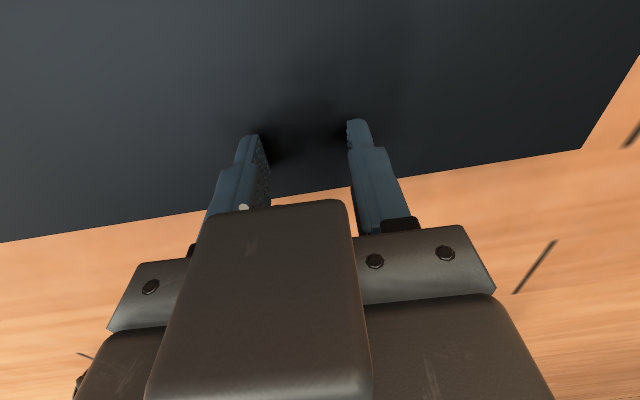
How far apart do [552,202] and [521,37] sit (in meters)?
0.200

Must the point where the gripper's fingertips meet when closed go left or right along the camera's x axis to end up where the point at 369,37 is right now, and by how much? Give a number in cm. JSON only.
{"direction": "right", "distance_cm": 3.1}

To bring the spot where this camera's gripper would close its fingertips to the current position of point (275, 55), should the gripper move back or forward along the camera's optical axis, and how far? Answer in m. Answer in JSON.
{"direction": "back", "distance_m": 0.030}

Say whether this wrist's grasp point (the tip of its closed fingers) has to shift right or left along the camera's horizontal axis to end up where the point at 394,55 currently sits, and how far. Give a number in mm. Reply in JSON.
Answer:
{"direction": "right", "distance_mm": 44}

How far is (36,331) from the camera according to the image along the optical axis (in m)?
0.373

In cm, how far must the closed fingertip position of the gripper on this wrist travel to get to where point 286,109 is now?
2.4

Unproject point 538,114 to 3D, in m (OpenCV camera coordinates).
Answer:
(0.128, -0.050, 0.157)

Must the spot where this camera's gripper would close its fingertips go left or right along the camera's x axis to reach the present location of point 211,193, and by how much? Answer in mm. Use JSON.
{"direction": "left", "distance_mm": 66}

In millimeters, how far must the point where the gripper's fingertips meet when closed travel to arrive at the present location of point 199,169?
69

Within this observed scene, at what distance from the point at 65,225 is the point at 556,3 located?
31.6cm

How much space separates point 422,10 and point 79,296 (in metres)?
0.433

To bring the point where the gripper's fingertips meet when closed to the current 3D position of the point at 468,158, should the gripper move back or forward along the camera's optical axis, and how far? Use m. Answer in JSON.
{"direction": "forward", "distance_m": 0.021}

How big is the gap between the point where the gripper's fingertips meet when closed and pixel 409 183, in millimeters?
113

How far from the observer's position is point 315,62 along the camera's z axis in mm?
129

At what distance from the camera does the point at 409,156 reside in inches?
6.75

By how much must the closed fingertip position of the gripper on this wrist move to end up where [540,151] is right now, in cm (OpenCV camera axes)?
(15.3, -0.2, 2.1)

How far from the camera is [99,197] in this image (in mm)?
177

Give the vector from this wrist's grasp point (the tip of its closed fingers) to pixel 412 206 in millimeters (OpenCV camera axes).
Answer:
(94, 36, 94)

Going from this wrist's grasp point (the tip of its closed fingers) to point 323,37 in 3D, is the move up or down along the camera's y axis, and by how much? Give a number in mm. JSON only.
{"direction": "up", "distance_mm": 44}

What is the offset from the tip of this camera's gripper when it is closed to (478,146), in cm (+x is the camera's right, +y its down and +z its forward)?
(10.8, -0.4, 1.5)
